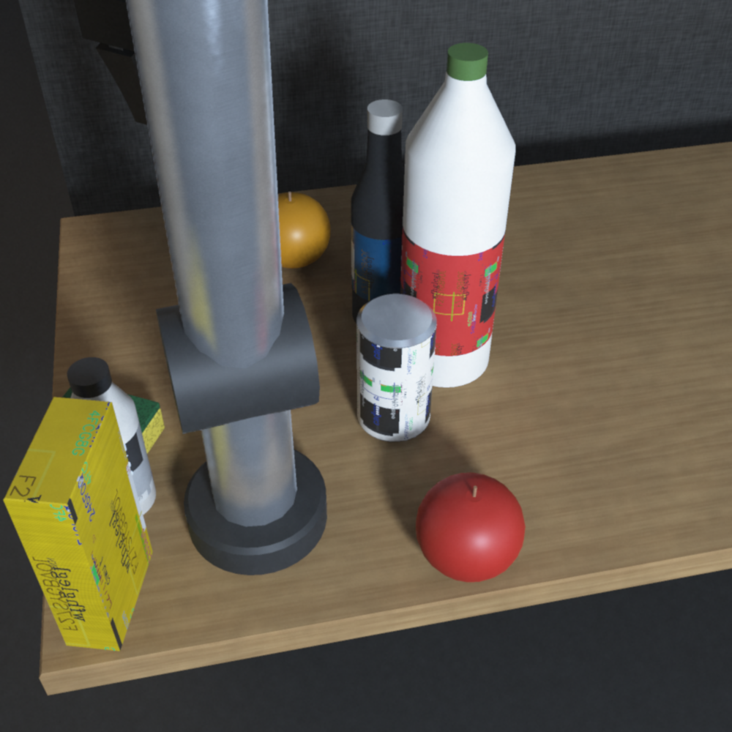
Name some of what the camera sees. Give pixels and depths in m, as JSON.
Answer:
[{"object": "bottle", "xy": [457, 214], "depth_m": 0.747}]

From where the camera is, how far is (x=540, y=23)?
121.9 cm

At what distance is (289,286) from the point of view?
2.104 ft

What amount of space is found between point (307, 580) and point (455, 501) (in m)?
0.136

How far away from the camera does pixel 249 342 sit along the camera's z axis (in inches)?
23.21

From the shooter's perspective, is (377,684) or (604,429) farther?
(377,684)

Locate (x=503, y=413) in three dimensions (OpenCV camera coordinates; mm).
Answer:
(126, 44, 859)

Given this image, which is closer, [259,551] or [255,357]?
[255,357]

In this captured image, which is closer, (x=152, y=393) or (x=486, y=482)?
(x=486, y=482)

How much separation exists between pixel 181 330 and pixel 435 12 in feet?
2.438

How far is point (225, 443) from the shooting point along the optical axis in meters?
0.661

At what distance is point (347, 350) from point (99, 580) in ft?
1.203

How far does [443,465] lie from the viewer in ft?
2.675

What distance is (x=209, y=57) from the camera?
17.16 inches

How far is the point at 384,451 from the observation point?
827 mm

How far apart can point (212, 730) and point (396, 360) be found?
0.827 meters

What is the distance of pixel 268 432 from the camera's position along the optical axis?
0.660 metres

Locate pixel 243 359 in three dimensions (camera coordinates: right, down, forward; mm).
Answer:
(-78, -4, 598)
